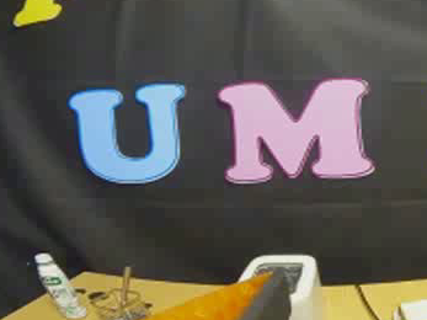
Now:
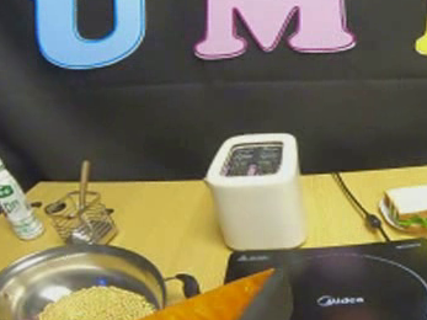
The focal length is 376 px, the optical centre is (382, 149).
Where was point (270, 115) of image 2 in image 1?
[297, 232]
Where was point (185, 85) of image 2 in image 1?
[218, 204]
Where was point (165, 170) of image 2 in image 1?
[201, 274]
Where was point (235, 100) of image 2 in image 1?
[265, 219]
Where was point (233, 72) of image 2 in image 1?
[262, 194]
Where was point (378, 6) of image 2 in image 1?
[393, 131]
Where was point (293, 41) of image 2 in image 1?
[315, 168]
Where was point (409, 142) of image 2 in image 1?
out of view
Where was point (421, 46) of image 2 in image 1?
out of view
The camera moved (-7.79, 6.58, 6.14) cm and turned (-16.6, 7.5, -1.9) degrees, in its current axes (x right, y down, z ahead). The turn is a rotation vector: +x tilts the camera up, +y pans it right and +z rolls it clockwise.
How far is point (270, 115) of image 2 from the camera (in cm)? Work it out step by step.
In image 1: (297, 232)
Lens distortion: too large to triangulate
Estimated depth: about 88.4 cm
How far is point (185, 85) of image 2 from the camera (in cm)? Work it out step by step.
In image 1: (218, 204)
Lens distortion: too large to triangulate
Estimated depth: about 79.7 cm
